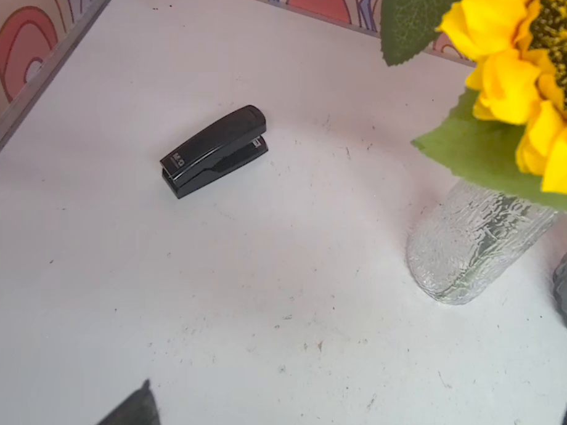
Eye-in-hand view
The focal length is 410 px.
Question: What is the direct line distance between the surface at (x=300, y=271) and the surface at (x=174, y=408)?
Answer: 13.5 cm

Question: What is the direct line distance between the surface at (x=63, y=299) and the surface at (x=450, y=23)?
Answer: 35.0 cm

Question: What is the direct line distance between the surface at (x=496, y=78) and the surface at (x=167, y=54)?
Answer: 46.5 cm

Question: I'd like the distance from the camera to the surface at (x=167, y=54).
Answer: 49.5 cm

Question: Of the surface at (x=63, y=299) and the surface at (x=450, y=23), which is a longer way from the camera?
Answer: the surface at (x=63, y=299)

Question: ok so the surface at (x=174, y=408) and the surface at (x=300, y=271), which one is further away from the camera in this shot
Answer: the surface at (x=300, y=271)

Question: Quick one: depth of the surface at (x=83, y=92)?
Answer: 45.5 cm

